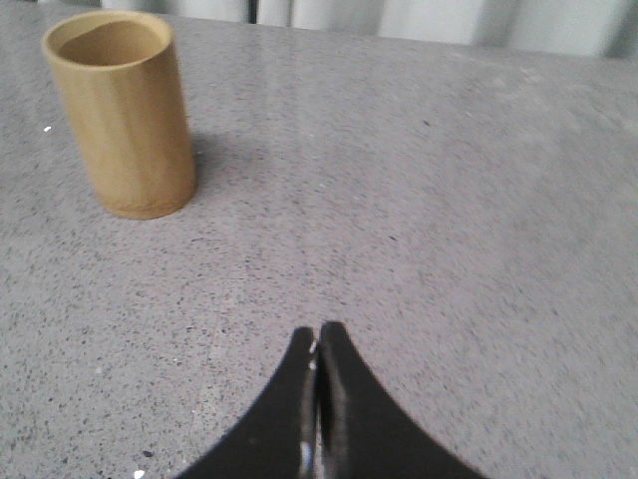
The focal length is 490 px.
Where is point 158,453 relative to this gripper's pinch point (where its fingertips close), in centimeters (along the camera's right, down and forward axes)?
(-8.7, 8.8, 14.6)

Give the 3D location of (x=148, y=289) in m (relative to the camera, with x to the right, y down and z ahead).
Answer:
(-0.114, 0.042, 0.334)

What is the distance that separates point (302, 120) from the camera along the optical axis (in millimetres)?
496

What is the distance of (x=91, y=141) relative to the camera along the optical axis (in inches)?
12.58

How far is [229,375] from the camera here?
0.297 metres

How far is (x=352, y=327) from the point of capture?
1.078ft

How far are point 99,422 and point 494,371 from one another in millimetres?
237

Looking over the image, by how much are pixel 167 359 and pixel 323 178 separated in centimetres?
20.7

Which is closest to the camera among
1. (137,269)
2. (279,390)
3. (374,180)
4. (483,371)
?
(279,390)

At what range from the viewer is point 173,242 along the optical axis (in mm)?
364

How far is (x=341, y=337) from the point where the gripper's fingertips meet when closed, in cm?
1.4

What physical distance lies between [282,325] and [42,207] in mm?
212

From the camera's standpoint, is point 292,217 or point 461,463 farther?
point 292,217

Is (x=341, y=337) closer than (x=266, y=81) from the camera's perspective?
Yes

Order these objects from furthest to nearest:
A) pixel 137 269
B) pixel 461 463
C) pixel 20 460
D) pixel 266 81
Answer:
pixel 266 81
pixel 137 269
pixel 20 460
pixel 461 463

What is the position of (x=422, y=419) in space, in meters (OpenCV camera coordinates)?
(0.062, 0.112, 0.289)

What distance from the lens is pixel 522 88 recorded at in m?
0.579

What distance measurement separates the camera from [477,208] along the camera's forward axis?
1.394 feet

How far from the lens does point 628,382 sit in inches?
12.50

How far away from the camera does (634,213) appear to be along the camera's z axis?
0.438 m

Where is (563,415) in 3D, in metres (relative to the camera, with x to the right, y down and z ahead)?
(0.149, 0.113, 0.298)

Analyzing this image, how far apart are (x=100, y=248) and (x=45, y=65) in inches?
11.20

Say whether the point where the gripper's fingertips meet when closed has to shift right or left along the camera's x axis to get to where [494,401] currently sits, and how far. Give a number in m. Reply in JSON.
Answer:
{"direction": "right", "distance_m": 0.106}

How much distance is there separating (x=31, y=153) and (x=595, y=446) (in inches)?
18.44

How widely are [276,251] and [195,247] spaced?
0.195ft

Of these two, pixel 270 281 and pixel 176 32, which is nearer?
pixel 270 281

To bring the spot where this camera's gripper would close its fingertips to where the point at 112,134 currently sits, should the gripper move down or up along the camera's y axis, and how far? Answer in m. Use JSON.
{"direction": "up", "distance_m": 0.090}
